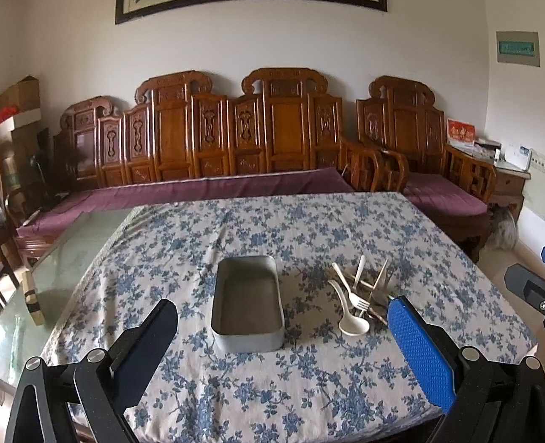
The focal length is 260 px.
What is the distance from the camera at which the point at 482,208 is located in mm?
1074

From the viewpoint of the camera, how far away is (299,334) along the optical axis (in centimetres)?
43.7

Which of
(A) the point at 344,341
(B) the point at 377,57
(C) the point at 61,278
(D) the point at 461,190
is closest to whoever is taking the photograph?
(A) the point at 344,341

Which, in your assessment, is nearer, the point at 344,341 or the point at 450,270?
the point at 344,341

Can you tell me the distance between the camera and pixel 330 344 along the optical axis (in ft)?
1.355

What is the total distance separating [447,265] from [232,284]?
552 mm

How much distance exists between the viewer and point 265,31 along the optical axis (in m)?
1.299

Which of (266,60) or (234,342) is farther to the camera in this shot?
(266,60)

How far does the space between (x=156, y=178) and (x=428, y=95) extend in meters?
1.943

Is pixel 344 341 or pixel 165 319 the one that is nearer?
pixel 165 319

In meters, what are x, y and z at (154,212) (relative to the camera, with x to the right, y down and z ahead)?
(-0.434, -0.034, 0.887)

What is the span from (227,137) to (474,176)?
5.135 ft

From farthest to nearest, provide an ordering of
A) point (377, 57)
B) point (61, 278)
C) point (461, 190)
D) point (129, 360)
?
point (377, 57)
point (461, 190)
point (61, 278)
point (129, 360)

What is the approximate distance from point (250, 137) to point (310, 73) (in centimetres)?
54.9

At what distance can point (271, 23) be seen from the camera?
1273mm

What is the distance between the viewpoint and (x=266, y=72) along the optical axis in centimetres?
138.9

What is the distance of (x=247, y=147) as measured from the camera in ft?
4.997

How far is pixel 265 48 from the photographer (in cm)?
135.2

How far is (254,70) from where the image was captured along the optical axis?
1389 millimetres

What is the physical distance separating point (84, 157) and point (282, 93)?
57.10 inches

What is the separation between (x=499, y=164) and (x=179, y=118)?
7.278 feet

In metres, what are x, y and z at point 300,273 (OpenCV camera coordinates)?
(0.063, 0.120, 0.587)

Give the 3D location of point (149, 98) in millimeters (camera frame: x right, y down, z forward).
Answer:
(-795, -791, 1399)
